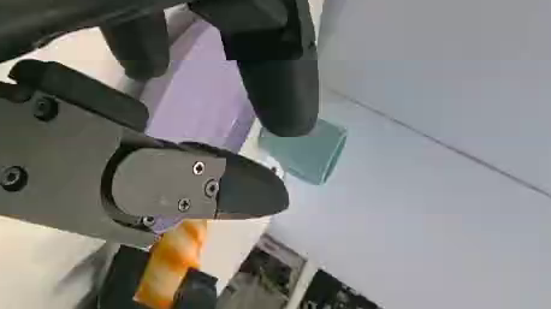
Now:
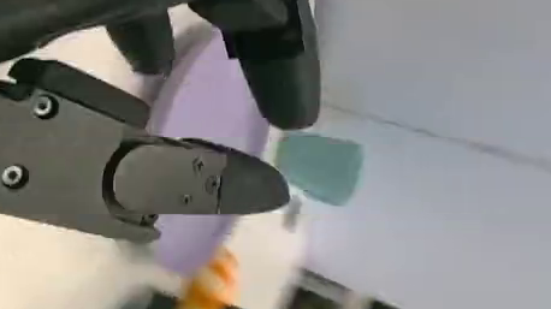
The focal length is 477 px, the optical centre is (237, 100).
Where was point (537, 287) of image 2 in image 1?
[484, 291]
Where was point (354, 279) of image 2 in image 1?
[313, 253]
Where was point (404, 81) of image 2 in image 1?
[403, 75]
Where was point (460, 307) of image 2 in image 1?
[408, 296]
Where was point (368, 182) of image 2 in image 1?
[346, 165]
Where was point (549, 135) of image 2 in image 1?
[531, 154]
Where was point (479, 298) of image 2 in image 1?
[428, 291]
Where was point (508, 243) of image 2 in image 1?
[467, 247]
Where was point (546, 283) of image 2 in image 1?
[494, 289]
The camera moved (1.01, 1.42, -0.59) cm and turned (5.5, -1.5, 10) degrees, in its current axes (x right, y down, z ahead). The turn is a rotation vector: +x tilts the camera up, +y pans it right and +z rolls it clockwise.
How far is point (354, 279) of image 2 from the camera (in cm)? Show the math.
Match in image 1: (313, 253)
Lens distortion: small
Without the rotation = (313, 253) rotated by (-5.5, 1.5, -10) degrees = (359, 288)
Disparity in y = 288 - 279 = 9 px, too small to triangulate
Depth ~ 96.1 cm
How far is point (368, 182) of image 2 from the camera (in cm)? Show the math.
Match in image 1: (346, 165)
Lens distortion: small
Without the rotation = (346, 165) rotated by (-5.5, 1.5, -10) degrees = (375, 191)
Disparity in y = 191 - 182 = 9 px, too small to triangulate
Depth ~ 79.6 cm
